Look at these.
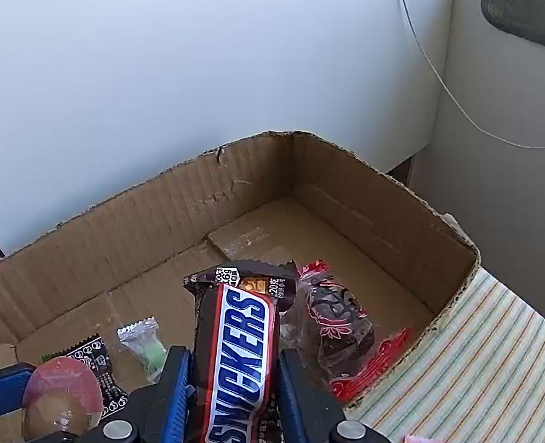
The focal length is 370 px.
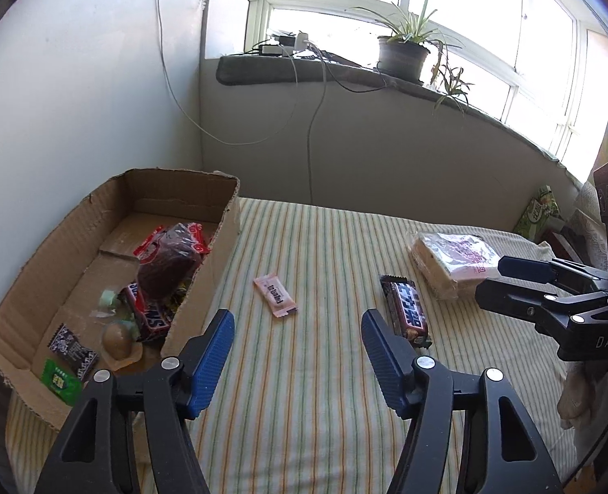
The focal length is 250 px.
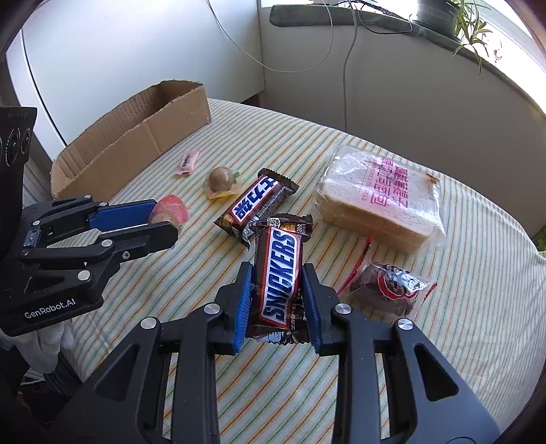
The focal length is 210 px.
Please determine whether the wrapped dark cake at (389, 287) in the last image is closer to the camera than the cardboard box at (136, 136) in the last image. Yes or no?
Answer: yes
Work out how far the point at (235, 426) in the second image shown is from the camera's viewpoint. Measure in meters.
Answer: 0.13 meters
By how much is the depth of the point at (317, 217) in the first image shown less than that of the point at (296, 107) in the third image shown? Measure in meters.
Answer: 0.36 meters
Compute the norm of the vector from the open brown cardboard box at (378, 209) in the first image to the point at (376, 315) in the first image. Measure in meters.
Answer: 0.07 meters
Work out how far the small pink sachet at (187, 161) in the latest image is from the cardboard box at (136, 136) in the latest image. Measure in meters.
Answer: 0.08 meters
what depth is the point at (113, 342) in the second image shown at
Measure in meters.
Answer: 0.13 meters
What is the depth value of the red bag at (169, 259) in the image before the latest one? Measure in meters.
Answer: 0.15 meters
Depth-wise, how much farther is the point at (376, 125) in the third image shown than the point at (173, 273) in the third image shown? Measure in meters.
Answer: 0.35 meters
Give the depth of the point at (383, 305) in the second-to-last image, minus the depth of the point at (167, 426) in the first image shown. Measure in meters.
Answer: 0.15 meters
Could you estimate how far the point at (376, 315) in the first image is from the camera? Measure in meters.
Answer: 0.22 meters
